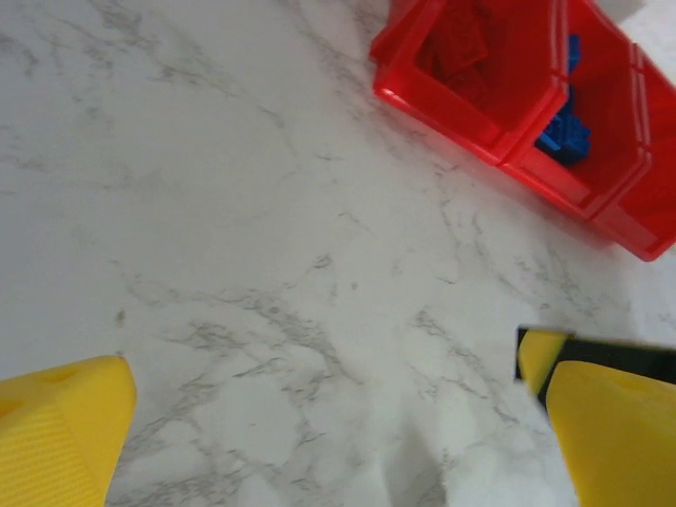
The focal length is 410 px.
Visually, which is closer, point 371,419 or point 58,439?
point 58,439

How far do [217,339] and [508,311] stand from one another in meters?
0.239

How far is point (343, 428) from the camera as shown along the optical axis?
0.795 ft

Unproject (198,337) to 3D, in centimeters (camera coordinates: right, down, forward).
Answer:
(-7.1, 4.4, 21.2)

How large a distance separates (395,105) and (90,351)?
233 mm

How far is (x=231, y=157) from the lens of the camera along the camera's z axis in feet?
0.795

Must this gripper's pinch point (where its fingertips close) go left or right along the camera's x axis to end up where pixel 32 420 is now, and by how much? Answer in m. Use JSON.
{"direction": "left", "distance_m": 0.050}

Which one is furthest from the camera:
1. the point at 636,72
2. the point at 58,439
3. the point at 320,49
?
the point at 636,72

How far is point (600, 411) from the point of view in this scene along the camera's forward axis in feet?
0.253

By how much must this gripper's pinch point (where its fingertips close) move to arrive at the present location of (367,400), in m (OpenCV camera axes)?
(0.018, 0.062, 0.159)

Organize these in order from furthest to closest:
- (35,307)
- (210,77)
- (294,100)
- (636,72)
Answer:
(636,72), (294,100), (210,77), (35,307)

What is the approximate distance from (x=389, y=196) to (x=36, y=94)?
0.212m

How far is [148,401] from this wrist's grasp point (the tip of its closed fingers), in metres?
0.140

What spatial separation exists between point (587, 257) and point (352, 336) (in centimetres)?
30.1

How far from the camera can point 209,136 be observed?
9.36 inches

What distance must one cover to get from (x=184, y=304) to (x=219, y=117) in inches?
4.38

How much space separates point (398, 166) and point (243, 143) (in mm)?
120

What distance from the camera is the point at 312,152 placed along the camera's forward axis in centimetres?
27.2

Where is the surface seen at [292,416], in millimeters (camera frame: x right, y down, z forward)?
(-25, 91, 228)

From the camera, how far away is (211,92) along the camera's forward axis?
9.62 inches

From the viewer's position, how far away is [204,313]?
216 millimetres

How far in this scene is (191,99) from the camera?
9.32 inches

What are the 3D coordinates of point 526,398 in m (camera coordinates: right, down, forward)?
(0.152, 0.118, 0.329)

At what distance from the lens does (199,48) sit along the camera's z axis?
0.246 meters

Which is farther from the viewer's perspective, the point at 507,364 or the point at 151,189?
the point at 507,364

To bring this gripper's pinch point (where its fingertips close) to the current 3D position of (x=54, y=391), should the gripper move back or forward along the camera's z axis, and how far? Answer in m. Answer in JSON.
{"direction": "back", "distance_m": 0.021}

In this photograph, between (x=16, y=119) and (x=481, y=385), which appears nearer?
(x=16, y=119)
